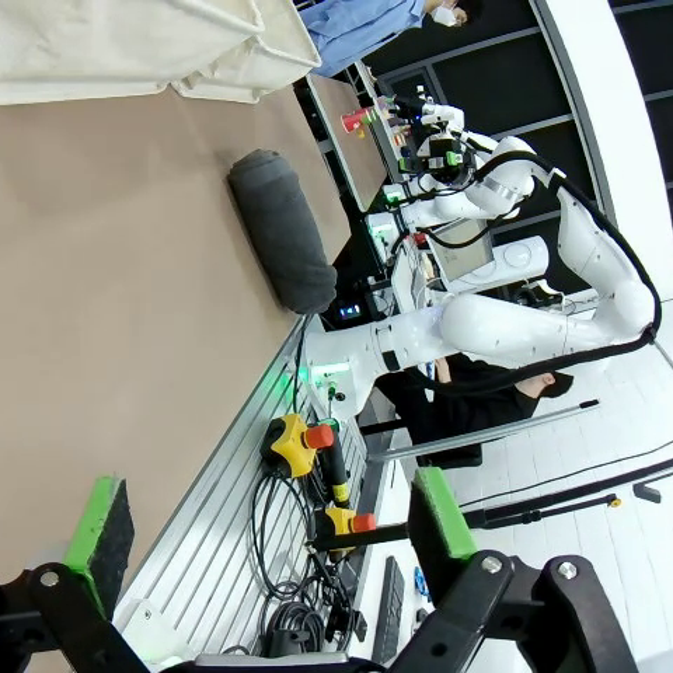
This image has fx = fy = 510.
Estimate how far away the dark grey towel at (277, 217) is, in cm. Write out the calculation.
Real size ≈ 21.2 cm
Edges: (252, 153), (315, 313)
Size in the image = √((315 - 252)² + (313 - 153)²) = 172 px
Distance from the camera = focal length · real size / size in the image = 510 · 21.2 / 172 = 62.9 cm
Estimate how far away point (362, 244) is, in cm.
196.4
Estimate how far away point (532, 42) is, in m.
3.416
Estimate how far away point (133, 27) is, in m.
0.293
